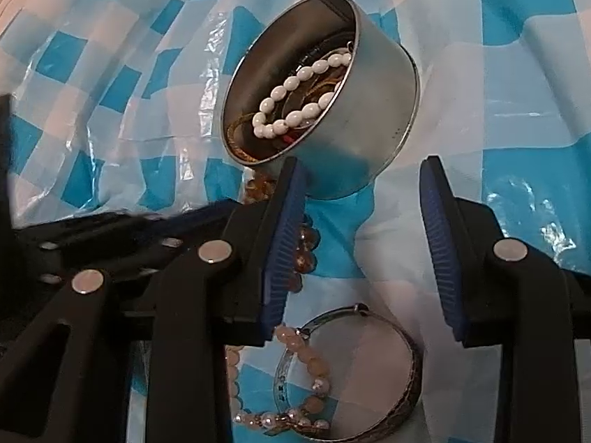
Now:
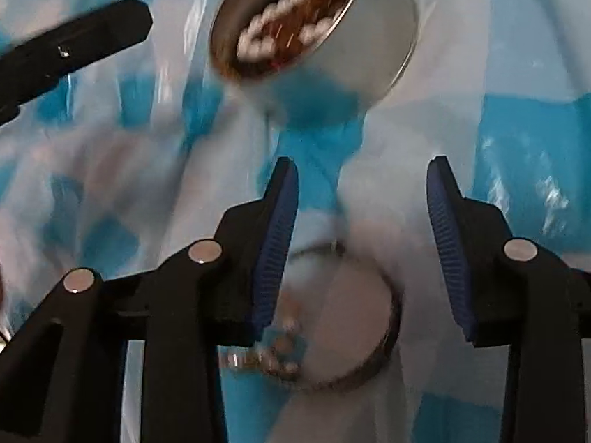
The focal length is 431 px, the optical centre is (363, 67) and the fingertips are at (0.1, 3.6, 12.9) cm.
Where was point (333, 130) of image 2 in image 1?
[346, 198]
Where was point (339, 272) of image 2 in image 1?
[363, 335]
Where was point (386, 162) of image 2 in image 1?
[397, 223]
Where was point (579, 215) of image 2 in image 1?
[587, 255]
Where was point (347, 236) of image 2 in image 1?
[367, 299]
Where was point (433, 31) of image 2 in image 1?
[432, 93]
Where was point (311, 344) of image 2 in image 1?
[340, 403]
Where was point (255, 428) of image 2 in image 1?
out of view
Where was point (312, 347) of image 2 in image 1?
[341, 405]
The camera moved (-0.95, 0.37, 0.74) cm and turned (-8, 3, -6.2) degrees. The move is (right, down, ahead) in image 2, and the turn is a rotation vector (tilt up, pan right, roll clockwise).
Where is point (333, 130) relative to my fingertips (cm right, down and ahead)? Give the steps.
Match in image 1: (346, 198)
Lens distortion: small
Without the rotation = (346, 198) rotated by (8, -3, 6.2) degrees = (314, 131)
Parallax in x = 314 - 333 = -19 px
Pixels from centre = 314 - 363 = -49 px
Depth = (focal length * move right - pixels from centre * move ahead) / parallax = (431 * (-0.95) - (-49) * 0.74) / (-19) = (-409.45 - (-36.26)) / (-19) = -373.19 / (-19) = 19.6 cm
Right of the camera = (x - centre x) * depth / focal length = (333 - 363) * 19.6 / 431 = -1.4 cm
Down from the camera = (y - centre y) * depth / focal length = (130 - 67) * 19.6 / 431 = 2.9 cm
From the fingertips = (right, down, depth) - fingertips = (-1.4, 2.9, 19.6) - (0.1, 3.6, 12.9) = (-1.5, -0.7, 6.7) cm
Would closing now pinch that exact spot? no
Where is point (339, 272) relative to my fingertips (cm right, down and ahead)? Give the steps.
Match in image 1: (363, 335)
Lens distortion: too large to triangulate
Depth by eye ≈ 15.4 cm
Right of the camera ≈ -0.9 cm
Down from the camera ≈ 8.0 cm
From the fingertips = (right, down, depth) - fingertips = (-0.9, 8.0, 15.4) - (0.1, 3.6, 12.9) = (-1.0, 4.4, 2.5) cm
Would closing now pinch that exact spot? no
